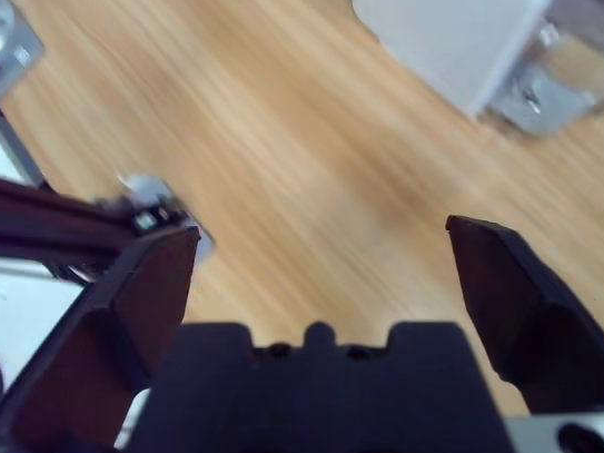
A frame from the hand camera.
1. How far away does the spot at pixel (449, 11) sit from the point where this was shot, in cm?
Roughly 24.3 centimeters from the viewpoint.
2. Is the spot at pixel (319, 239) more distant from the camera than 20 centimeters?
Yes.
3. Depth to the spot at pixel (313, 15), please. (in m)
0.378 meters.
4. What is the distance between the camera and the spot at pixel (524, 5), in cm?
I'd say 19.0 centimeters.
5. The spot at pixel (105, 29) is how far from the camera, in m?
Roughly 0.436 meters.
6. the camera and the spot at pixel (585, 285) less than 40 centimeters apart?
Yes.
